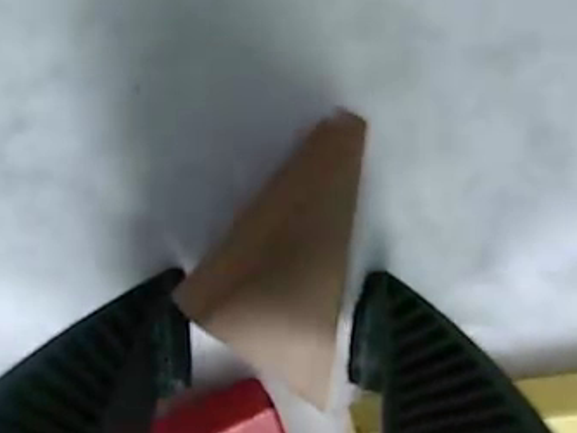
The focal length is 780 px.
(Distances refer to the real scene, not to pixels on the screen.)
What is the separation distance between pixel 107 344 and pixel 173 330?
0.01 metres

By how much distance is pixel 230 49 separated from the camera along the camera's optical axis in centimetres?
9.7

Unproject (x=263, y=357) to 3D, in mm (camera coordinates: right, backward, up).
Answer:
(-4, -117, -21)

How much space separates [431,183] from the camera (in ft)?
0.36

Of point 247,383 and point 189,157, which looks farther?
point 247,383

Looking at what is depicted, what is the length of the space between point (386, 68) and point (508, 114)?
0.02m

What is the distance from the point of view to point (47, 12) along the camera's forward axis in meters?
0.09

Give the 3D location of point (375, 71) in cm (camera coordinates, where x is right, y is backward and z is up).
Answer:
(1.1, -10.1, 1.9)

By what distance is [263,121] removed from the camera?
0.338ft

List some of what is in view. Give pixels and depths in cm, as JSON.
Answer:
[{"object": "brown triangle", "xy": [291, 238], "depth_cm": 10.8}]

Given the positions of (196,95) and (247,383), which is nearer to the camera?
(196,95)

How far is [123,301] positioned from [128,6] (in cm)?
4.3

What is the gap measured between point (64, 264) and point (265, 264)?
0.03 meters

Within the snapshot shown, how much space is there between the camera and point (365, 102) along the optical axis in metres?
0.10

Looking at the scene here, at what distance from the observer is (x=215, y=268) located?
11.1cm

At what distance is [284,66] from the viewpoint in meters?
0.10

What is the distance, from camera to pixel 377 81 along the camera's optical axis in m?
0.10
